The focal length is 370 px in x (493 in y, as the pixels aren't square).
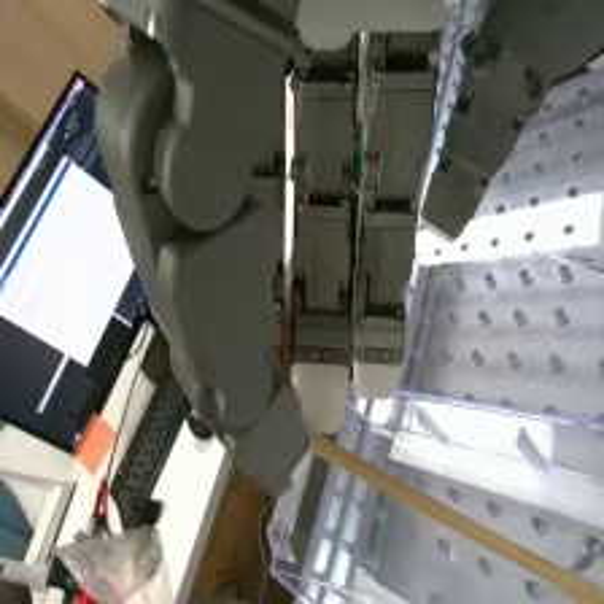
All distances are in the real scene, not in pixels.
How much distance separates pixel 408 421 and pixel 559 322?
0.362ft

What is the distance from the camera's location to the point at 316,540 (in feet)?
0.940

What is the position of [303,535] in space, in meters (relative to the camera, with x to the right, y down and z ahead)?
(-0.002, 0.130, 0.271)

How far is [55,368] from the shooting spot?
2.535 feet

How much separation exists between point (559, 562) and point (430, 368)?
0.420 ft

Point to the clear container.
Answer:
[505,421]

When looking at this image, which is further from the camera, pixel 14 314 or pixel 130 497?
pixel 14 314

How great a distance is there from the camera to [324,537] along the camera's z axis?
294mm

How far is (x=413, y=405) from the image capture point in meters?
0.235

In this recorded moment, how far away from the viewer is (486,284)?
0.291 m

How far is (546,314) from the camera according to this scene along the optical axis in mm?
248

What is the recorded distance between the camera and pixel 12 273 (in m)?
0.741

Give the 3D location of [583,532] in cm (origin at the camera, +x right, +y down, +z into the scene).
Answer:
(14.3, 9.0, 18.9)

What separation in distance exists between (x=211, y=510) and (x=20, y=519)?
5.852 ft

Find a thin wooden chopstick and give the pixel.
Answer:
(443, 513)

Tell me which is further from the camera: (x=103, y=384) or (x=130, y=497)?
(x=103, y=384)

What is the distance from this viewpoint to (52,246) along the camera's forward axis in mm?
774

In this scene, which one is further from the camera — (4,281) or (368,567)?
(4,281)

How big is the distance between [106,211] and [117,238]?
0.049 meters
